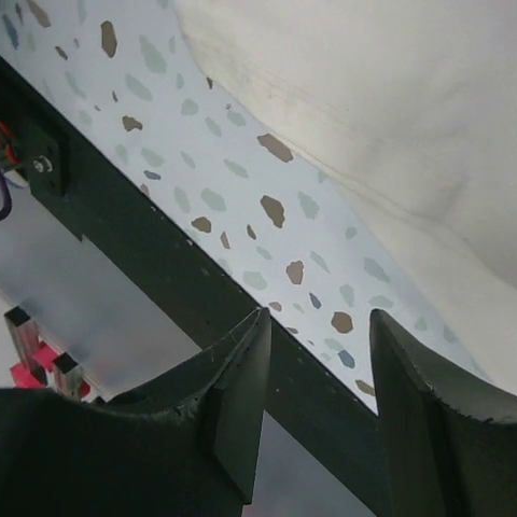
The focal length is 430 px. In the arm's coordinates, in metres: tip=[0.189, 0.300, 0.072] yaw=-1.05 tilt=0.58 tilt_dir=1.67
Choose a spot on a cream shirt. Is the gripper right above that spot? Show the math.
Cream shirt: at (455, 119)
Spot straight below the gripper: (393, 229)
Offset right in the picture ≈ 0.019 m
Offset up in the picture ≈ 0.055 m
Picture right, in the arm's axes = (cos(yaw), sin(yaw)) = (cos(-1.05), sin(-1.05)) = (0.498, -0.867)
Picture up, in the arm's axes = (-sin(yaw), cos(yaw)) = (0.867, 0.498)
Move = offset right · picture right + offset up · picture up = 0.019 · (0.498, -0.867) + 0.055 · (0.867, 0.498) = (0.057, 0.011) m
Goal = tip + move = (0.189, 0.300) + (0.057, 0.011) = (0.246, 0.311) m
Distance to move = √(0.057² + 0.011²) = 0.058 m
Lined up (within 0.02 m)? 0.058 ≥ 0.02, so no
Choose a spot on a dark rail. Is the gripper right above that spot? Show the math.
Dark rail: at (131, 259)
Spot straight below the gripper: (393, 229)
Offset right in the picture ≈ -0.225 m
Offset up in the picture ≈ -0.104 m
Picture right, in the arm's axes = (cos(yaw), sin(yaw)) = (cos(-1.05), sin(-1.05)) = (0.498, -0.867)
Picture up, in the arm's axes = (-sin(yaw), cos(yaw)) = (0.867, 0.498)
Move = offset right · picture right + offset up · picture up = -0.225 · (0.498, -0.867) + (-0.104) · (0.867, 0.498) = (-0.202, 0.143) m
Goal = tip + move = (0.189, 0.300) + (-0.202, 0.143) = (-0.013, 0.443) m
Distance to move = √((-0.202)² + 0.143²) = 0.247 m
Lined up (within 0.02 m)? 0.247 ≥ 0.02, so no
